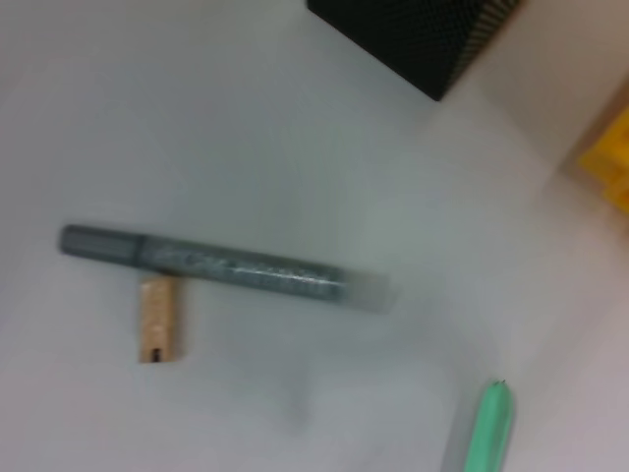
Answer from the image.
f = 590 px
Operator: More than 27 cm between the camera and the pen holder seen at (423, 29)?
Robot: no
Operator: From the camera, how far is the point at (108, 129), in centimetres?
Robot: ~25.3 cm
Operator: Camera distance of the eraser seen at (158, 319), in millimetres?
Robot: ~221 mm
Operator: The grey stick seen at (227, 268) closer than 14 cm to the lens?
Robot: no
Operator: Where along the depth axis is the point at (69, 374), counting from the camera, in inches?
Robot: ~9.4 in
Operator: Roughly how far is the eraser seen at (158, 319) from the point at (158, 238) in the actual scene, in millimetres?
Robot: ~34 mm
